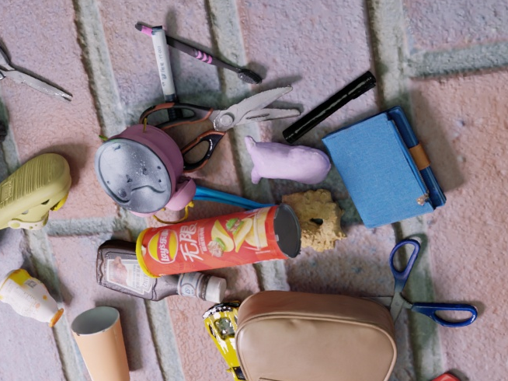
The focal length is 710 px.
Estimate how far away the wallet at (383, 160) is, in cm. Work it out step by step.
Edges: (363, 119), (410, 218)
True size parallel to the image plane ≈ 13.2 cm
Apparent size = √((410 - 363)² + (218 - 119)²) = 110 px
Distance = focal length × true size / apparent size = 710 × 13.2 / 110 = 85.2 cm
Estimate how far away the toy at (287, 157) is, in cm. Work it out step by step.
Edges: (250, 158), (330, 159)
True size parallel to the image plane ≈ 10.1 cm
Apparent size = √((330 - 250)² + (159 - 158)²) = 80 px
Distance = focal length × true size / apparent size = 710 × 10.1 / 80 = 89.6 cm
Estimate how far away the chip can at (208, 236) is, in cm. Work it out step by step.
Edges: (136, 258), (300, 227)
True size parallel to the image plane ≈ 21.8 cm
Apparent size = √((300 - 136)² + (258 - 227)²) = 167 px
Distance = focal length × true size / apparent size = 710 × 21.8 / 167 = 92.7 cm
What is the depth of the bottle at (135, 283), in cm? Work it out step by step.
Edges: (96, 258), (225, 297)
True size parallel to the image plane ≈ 19.8 cm
Apparent size = √((225 - 96)² + (297 - 258)²) = 135 px
Distance = focal length × true size / apparent size = 710 × 19.8 / 135 = 104.1 cm
